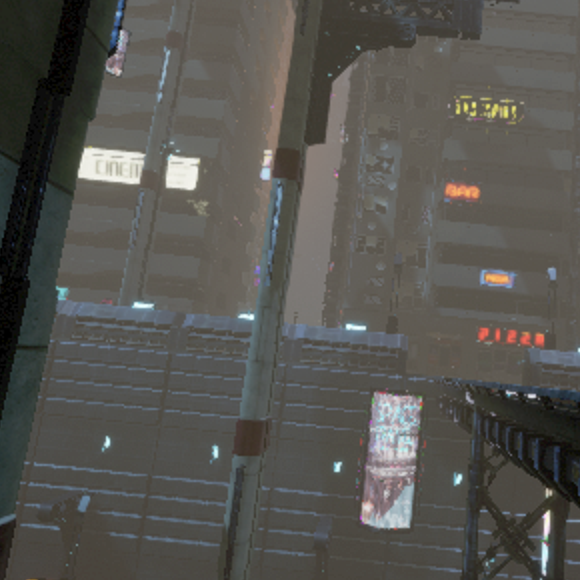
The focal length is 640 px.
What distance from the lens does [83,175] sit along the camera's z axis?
48.7 m

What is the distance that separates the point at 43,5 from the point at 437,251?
41.3 metres

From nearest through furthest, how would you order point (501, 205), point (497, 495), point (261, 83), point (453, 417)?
point (453, 417), point (497, 495), point (501, 205), point (261, 83)

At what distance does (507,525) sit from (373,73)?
3567 cm

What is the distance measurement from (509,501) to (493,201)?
20.3 meters

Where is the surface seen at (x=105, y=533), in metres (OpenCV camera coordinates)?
(-8.60, 11.62, 33.95)

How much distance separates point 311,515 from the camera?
107ft

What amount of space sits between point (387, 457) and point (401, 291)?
1598 centimetres

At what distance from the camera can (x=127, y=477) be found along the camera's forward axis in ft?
112

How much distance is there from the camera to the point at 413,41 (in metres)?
22.8

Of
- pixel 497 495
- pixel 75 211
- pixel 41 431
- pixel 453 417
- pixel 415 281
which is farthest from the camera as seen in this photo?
pixel 75 211

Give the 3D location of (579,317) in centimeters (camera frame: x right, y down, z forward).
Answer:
(2092, 191, 4374)

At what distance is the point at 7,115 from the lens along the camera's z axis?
6403 millimetres

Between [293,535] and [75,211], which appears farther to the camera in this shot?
[75,211]

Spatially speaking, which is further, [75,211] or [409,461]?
[75,211]

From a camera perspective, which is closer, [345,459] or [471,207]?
[345,459]

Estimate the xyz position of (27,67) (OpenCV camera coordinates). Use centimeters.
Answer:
(-252, -222, 659)

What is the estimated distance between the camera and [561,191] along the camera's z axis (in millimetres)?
42036

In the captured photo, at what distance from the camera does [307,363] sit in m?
34.7

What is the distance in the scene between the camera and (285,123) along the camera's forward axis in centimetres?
2196

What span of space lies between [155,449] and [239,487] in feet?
48.5

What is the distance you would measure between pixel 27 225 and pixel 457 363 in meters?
41.1

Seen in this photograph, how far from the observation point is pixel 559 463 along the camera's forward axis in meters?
10.1
